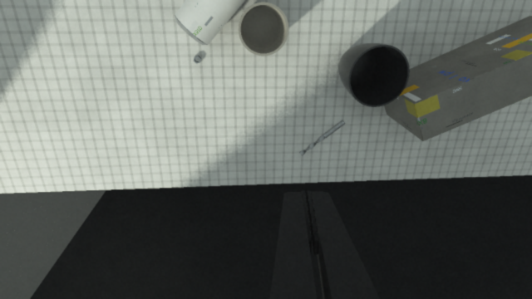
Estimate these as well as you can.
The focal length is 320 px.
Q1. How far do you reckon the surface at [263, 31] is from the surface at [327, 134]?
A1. 18.4 cm

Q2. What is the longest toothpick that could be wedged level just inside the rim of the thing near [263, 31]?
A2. 5.5 cm

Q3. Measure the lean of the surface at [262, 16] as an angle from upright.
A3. 90°

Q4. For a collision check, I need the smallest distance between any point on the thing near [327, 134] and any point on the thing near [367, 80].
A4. 5.3 cm

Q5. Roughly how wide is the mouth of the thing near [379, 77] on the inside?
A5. 7.3 cm

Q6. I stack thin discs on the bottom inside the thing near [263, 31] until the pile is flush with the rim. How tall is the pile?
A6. 5.6 cm

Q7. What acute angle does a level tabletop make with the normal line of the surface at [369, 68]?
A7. 89°

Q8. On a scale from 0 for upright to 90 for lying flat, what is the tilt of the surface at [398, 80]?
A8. 3°

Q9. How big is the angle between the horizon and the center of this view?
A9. 65°

